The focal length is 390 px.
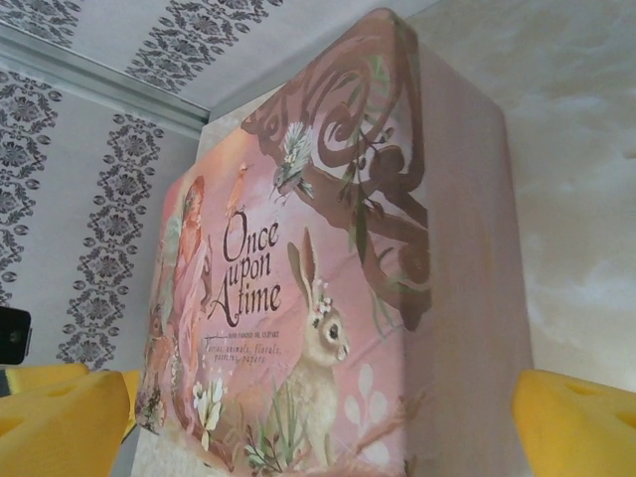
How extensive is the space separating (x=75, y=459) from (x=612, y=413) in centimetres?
10.0

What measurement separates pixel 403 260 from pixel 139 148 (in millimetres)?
555

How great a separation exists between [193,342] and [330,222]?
128 mm

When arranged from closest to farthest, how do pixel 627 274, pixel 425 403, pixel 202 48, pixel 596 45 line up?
1. pixel 425 403
2. pixel 627 274
3. pixel 596 45
4. pixel 202 48

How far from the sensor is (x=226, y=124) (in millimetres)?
478

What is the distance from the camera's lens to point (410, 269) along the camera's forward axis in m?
0.116

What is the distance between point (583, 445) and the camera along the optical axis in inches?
2.79

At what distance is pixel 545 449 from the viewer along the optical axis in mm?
82

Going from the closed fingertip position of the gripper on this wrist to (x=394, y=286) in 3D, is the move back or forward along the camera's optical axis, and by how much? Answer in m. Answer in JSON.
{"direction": "forward", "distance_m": 0.020}

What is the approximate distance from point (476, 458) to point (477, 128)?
0.126 meters

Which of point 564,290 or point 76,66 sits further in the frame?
point 76,66

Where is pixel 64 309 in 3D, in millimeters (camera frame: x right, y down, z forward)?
(-342, 90, 520)

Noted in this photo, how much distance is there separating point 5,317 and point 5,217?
25.7cm

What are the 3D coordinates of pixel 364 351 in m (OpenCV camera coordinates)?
(0.014, 0.032, 0.116)

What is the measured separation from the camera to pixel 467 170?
0.152m

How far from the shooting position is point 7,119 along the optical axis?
0.476 meters

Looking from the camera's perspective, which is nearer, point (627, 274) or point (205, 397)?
point (627, 274)

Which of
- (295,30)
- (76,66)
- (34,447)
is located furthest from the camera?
(76,66)

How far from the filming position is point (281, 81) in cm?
39.6

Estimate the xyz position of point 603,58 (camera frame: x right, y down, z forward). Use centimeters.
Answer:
(11.8, -7.6, 16.0)

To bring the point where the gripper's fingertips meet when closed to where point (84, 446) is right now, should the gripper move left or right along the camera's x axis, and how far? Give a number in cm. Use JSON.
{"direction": "left", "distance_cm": 4.7}

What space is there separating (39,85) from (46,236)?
19.2cm

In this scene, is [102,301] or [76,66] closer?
[76,66]

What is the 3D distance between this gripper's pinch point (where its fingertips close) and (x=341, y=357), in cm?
3.1

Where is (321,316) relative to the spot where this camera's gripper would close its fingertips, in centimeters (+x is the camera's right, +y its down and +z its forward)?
(0.0, -1.0, 4.2)

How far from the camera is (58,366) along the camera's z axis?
0.752ft

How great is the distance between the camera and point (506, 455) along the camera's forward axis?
0.131m
